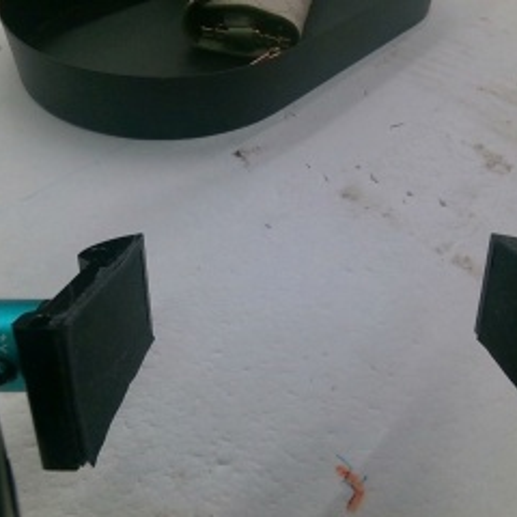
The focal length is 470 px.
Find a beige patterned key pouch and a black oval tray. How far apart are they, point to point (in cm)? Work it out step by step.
Beige patterned key pouch: at (240, 26), depth ≈ 24.5 cm
Black oval tray: at (100, 46), depth ≈ 25.3 cm
Difference in the image plane ≈ 7.7 cm
Depth difference = 25.3 - 24.5 = 0.8 cm
Straight-line distance = sqrt(difference in the image plane^2 + depth difference^2) = sqrt(7.7^2 + 0.8^2) = 7.7 cm
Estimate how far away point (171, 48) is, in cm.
26.0
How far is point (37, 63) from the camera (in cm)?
19.6
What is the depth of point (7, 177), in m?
0.185
